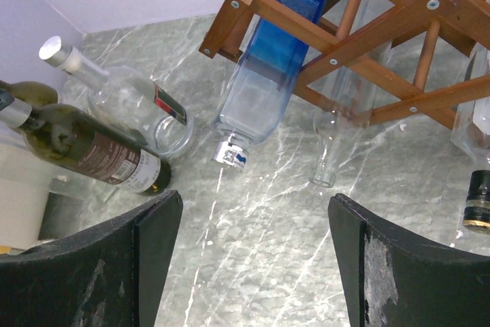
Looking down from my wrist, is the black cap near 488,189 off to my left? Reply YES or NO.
NO
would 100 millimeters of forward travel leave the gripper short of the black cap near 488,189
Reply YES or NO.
NO
